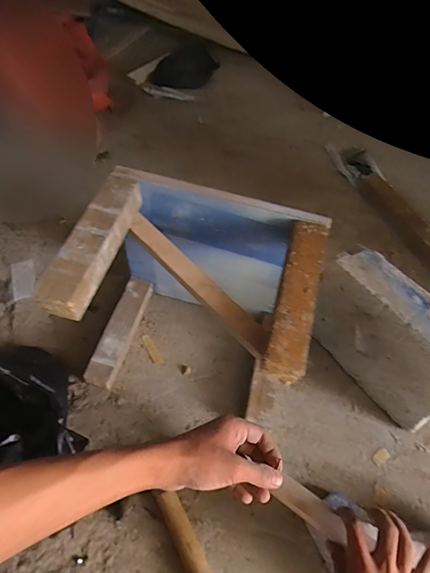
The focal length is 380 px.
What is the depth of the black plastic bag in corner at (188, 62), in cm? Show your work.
Opposite edges: (156, 66), (219, 66)
True size: about 19.2 cm
Apparent size = 219 - 156 = 63 px
Depth = focal length * true size / apparent size = 380 * 19.2 / 63 = 115.8 cm
